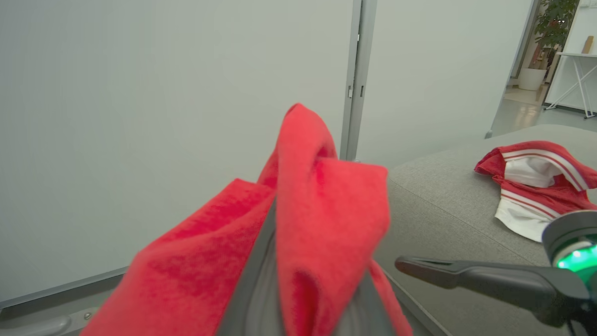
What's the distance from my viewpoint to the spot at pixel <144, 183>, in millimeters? about 556 mm
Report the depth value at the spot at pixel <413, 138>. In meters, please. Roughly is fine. about 0.98 m
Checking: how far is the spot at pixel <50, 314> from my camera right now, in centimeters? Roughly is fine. about 56 cm
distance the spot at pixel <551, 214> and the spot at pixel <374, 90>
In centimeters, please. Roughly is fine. about 54 cm
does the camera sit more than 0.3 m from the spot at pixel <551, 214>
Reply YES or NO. YES
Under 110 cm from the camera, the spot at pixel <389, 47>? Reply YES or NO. YES
